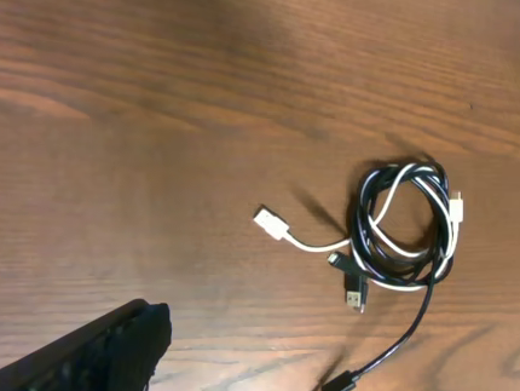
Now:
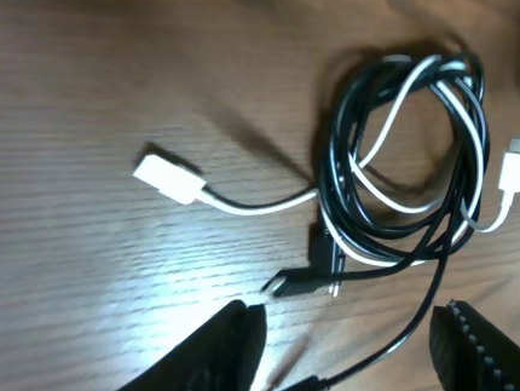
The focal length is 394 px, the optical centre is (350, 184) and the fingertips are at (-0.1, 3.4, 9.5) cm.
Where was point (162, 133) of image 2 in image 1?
[267, 199]
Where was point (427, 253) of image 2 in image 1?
[420, 282]
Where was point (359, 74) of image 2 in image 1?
[372, 172]
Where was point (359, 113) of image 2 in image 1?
[372, 193]
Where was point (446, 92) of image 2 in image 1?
[422, 183]
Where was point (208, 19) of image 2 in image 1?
[295, 145]
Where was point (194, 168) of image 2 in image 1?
[283, 220]
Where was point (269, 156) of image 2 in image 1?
[322, 218]
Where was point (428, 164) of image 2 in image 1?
[418, 230]
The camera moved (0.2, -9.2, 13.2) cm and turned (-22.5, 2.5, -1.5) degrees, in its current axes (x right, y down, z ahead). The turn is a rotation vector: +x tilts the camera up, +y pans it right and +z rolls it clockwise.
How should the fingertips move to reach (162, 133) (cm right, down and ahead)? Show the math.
Same point in image 1: (267, 199)
Lens distortion: small
Without the rotation = (267, 199) rotated by (22.5, -2.5, 1.5) degrees = (244, 35)
Disparity in y = 35 − 133 = -98 px
Pixels from centre = 35 − 184 = -149 px
Depth = (focal length × move down − pixels from centre × move ahead) / disparity = (394 × (-9.2) − (-149) × 13.2) / (-98) = (-3624.8 − (-1966.8)) / (-98) = -1658 / (-98) = 16.9 cm
Right of the camera = (x − centre x) × depth / focal length = (162 − 350) × 16.9 / 394 = -8.1 cm
Down from the camera = (y − centre y) × depth / focal length = (133 − 184) × 16.9 / 394 = -2.2 cm
Offset = (right, down, depth) − fingertips = (-8.1, -2.2, 16.9) − (-0.1, 3.4, 9.5) = (-8.0, -5.6, 7.4) cm
If I closed now, would that point be between the fingertips? no
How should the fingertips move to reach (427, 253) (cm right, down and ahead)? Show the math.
Same point in image 1: (420, 282)
Lens distortion: small
Without the rotation = (420, 282) rotated by (22.5, -2.5, 1.5) degrees = (401, 126)
Disparity in y = 126 − 253 = -127 px
Pixels from centre = 126 − 184 = -58 px
Depth = (focal length × move down − pixels from centre × move ahead) / disparity = (394 × (-9.2) − (-58) × 13.2) / (-127) = (-3624.8 − (-765.6)) / (-127) = -2859.2 / (-127) = 22.5 cm
Right of the camera = (x − centre x) × depth / focal length = (427 − 350) × 22.5 / 394 = 4.4 cm
Down from the camera = (y − centre y) × depth / focal length = (253 − 184) × 22.5 / 394 = 3.9 cm
Offset = (right, down, depth) − fingertips = (4.4, 3.9, 22.5) − (-0.1, 3.4, 9.5) = (4.5, 0.5, 13.0) cm
If I closed now, would that point be between the fingertips? no
